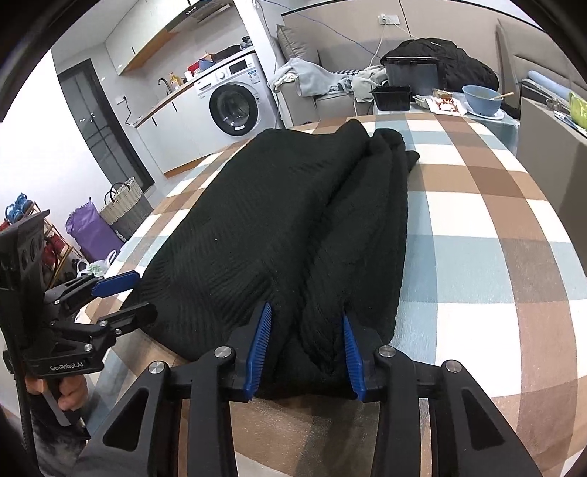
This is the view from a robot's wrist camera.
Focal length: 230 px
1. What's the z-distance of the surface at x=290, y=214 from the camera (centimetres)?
It's about 18.9 cm away.
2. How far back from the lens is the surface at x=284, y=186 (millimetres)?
Approximately 241 mm.
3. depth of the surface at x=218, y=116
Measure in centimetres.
Around 189.6 cm.
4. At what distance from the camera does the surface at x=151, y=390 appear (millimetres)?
The camera is 51 mm from the surface at x=151, y=390.
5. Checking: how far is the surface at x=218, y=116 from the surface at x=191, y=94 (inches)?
Somewhere around 19.0 in.
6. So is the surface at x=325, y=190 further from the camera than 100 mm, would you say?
Yes.
